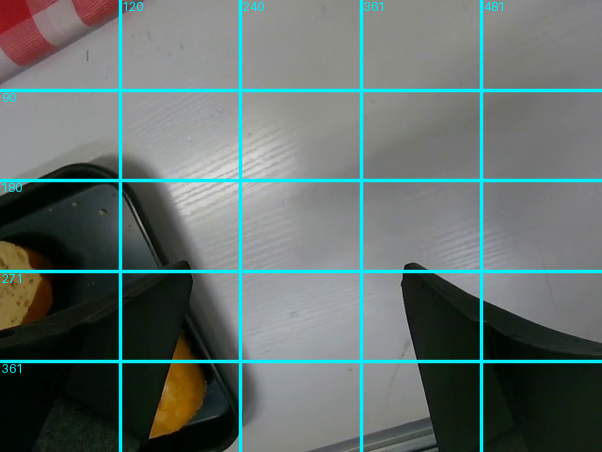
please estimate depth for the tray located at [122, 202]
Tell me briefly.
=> In this image, the depth of the tray located at [122, 202] is roughly 26.5 cm.
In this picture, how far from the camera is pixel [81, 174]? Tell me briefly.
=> Pixel [81, 174] has a depth from the camera of 24.8 cm.
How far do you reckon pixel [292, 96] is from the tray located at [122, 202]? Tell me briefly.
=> The distance from pixel [292, 96] to the tray located at [122, 202] is 14.4 cm.
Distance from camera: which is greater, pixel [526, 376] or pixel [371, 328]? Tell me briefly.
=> Comparing pixel [371, 328] and pixel [526, 376], the more distant object is pixel [371, 328].
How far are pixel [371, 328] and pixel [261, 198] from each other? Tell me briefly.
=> The estimated distance from pixel [261, 198] to pixel [371, 328] is 12.2 cm.
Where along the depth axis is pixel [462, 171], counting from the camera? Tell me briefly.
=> The camera sees pixel [462, 171] at a depth of 23.5 cm.
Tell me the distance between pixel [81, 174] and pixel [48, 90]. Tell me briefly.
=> The vector from pixel [81, 174] to pixel [48, 90] has a length of 6.4 cm.
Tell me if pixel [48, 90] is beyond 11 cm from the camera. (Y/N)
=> Y.
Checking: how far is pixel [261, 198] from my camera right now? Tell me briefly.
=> From the lens, pixel [261, 198] is about 25.4 cm away.
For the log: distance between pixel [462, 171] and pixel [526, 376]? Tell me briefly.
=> From pixel [462, 171] to pixel [526, 376] it is 19.2 cm.
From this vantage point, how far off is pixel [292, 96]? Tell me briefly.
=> Looking through the camera, pixel [292, 96] is about 23.6 cm away.
